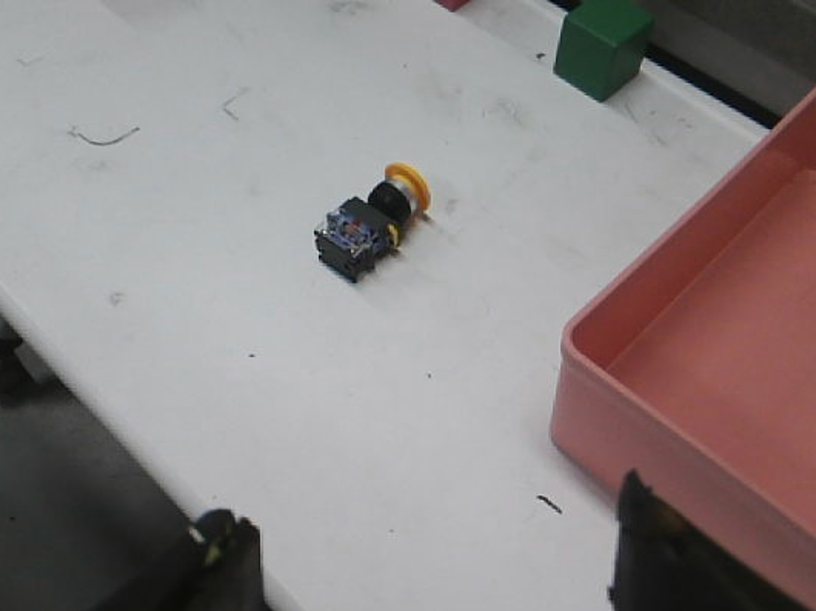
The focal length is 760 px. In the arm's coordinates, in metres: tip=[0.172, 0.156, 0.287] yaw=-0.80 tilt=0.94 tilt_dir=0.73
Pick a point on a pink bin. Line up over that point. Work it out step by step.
Pink bin: pixel (739, 370)
Where the gripper would land: below the image
Gap right in the image ≈ 0.197 m
Gap up in the image ≈ 0.199 m
Image right, in the arm's axes = (cos(yaw), sin(yaw)) = (cos(-0.80), sin(-0.80)) = (0.697, -0.717)
Image up, in the arm's axes = (-sin(yaw), cos(yaw)) = (0.717, 0.697)
Move = gap right × image right + gap up × image up = 0.197 × (0.697, -0.717) + 0.199 × (0.717, 0.697) = (0.280, -0.003) m
Target = tip + move = (0.172, 0.156) + (0.280, -0.003) = (0.452, 0.153) m
Distance to move = √(0.280² + (-0.003)²) = 0.280 m
Already lined up (within 0.02 m)? 0.280 ≥ 0.02, so no
